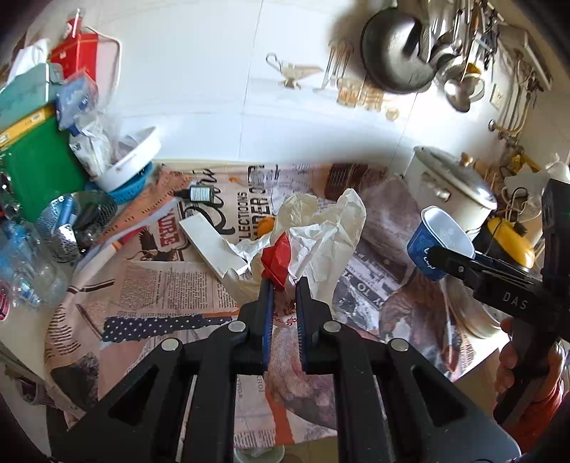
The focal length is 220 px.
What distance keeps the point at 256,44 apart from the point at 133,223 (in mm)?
448

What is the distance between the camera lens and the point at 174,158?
0.492m

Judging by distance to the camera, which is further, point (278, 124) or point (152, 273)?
point (278, 124)

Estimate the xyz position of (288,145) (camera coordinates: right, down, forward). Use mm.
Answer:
(7, -208, 516)

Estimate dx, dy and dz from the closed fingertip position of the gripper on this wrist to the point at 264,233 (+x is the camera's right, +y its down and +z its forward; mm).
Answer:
(-35, -27, 247)

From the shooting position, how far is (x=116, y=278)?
272mm

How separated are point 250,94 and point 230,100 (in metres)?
0.047

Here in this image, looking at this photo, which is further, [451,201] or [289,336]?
[451,201]

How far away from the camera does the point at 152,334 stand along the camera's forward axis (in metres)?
0.231

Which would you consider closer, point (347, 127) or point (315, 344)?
point (315, 344)

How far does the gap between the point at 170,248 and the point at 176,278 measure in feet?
0.219

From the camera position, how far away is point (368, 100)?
1.465 ft

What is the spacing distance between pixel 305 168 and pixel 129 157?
1.368ft

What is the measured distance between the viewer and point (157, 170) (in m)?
0.468

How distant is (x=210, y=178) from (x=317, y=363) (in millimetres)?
526

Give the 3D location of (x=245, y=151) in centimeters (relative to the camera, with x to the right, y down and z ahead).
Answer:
(-9.8, -19.2, 51.5)

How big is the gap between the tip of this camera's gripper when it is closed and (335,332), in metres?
0.064

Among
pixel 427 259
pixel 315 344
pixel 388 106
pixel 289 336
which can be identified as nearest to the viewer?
pixel 315 344

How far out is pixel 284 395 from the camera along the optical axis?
21.1 cm

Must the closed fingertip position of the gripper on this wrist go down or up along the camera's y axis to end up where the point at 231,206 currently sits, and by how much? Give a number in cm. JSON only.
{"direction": "up", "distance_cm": 8.3}

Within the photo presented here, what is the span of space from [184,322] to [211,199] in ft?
0.873

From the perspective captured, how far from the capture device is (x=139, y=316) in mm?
242

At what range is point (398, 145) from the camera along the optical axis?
537mm

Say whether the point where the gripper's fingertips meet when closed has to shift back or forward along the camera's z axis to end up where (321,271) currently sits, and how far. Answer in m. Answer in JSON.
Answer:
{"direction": "forward", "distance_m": 0.024}

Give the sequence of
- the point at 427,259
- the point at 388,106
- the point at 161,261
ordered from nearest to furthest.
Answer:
1. the point at 427,259
2. the point at 161,261
3. the point at 388,106

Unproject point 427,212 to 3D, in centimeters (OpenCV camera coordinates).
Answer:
(13.7, -1.6, 17.8)

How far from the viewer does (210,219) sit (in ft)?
1.366
